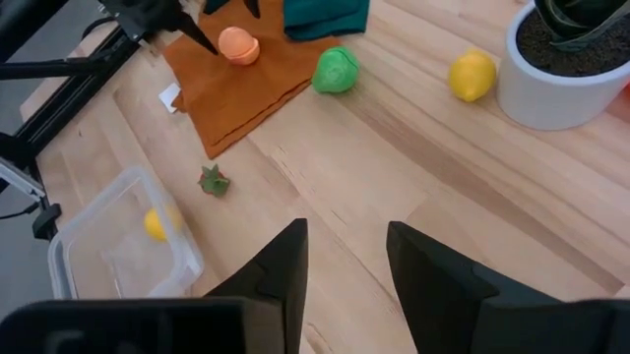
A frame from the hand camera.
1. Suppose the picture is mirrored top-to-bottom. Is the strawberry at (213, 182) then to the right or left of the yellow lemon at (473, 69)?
Left.
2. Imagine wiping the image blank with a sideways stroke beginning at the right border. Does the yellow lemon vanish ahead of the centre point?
Yes.
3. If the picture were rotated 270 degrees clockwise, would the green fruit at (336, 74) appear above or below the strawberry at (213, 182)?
Above.
